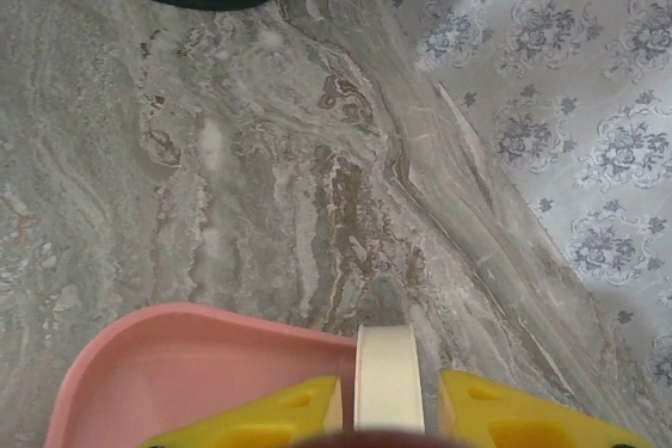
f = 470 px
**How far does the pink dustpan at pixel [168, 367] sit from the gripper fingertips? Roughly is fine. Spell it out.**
Twelve centimetres.

